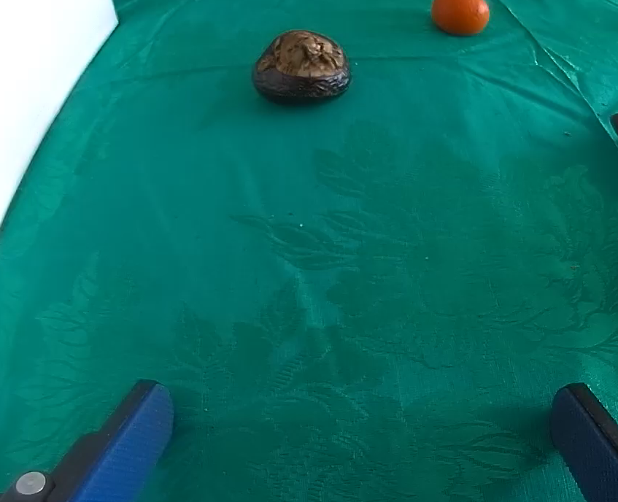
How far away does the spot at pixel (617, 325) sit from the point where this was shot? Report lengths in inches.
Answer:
4.5in.
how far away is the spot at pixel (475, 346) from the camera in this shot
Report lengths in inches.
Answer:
4.6in.
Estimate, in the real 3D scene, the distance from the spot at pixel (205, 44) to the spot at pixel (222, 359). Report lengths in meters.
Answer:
0.195m.
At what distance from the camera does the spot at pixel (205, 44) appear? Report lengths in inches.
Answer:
9.5in.
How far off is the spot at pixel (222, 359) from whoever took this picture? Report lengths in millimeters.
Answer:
123mm.
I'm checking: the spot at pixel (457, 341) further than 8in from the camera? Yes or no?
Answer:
No.
